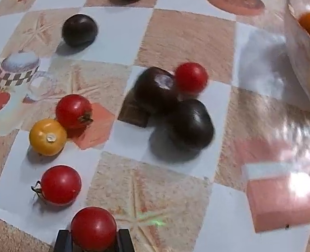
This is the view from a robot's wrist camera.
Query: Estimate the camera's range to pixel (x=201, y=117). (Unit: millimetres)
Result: 122 millimetres
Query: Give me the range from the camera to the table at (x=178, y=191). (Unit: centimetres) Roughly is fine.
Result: 13 centimetres
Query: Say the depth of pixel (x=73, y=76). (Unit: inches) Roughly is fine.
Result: 7 inches
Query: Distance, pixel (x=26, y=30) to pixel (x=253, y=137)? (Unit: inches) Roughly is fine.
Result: 8 inches
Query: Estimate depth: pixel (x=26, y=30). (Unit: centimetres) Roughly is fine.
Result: 20 centimetres
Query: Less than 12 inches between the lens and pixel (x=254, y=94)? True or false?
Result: true
